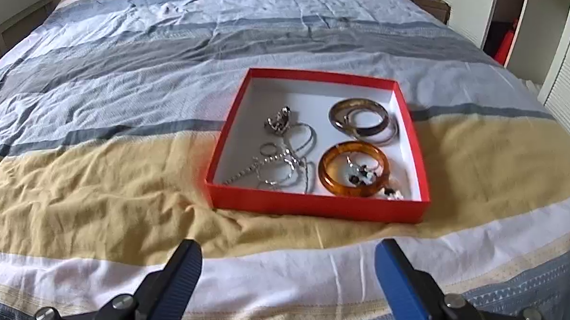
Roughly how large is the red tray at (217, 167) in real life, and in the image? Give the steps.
Actual size ≈ 21.6 cm
Edge pixels: (218, 136), (421, 153)
Size in the image = √((421 − 218)² + (153 − 136)²) = 204 px
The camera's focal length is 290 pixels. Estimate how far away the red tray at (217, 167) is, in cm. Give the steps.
Depth = focal length × actual size ÷ size in the image = 290 × 21.6 ÷ 204 = 30.7 cm
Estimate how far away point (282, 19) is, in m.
0.673
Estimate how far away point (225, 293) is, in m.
0.203
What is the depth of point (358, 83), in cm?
38.6
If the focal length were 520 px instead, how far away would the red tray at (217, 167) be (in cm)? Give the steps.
Depth = focal length × actual size ÷ size in the image = 520 × 21.6 ÷ 204 = 55.1 cm
